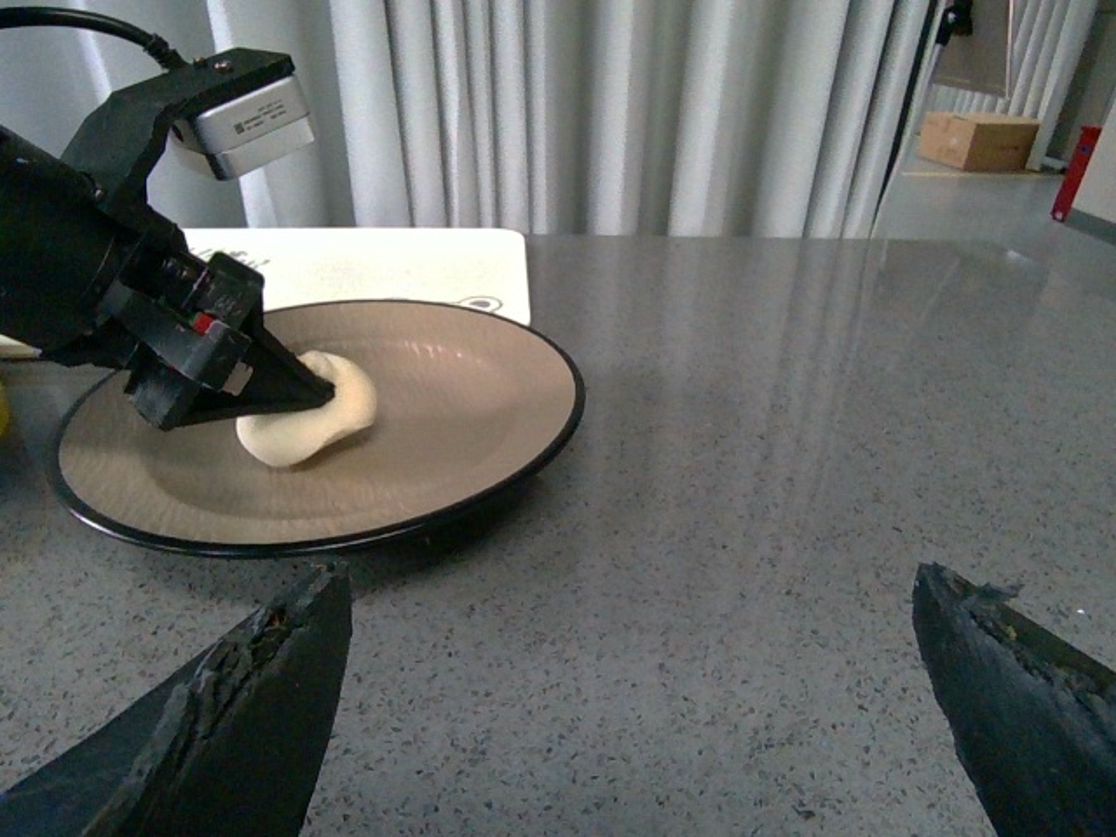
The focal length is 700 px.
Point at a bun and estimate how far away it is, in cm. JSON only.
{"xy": [330, 415], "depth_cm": 31.3}
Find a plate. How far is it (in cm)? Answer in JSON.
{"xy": [462, 408], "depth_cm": 34.7}
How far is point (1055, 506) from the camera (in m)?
0.327
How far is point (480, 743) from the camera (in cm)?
21.2
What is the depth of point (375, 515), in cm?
23.9
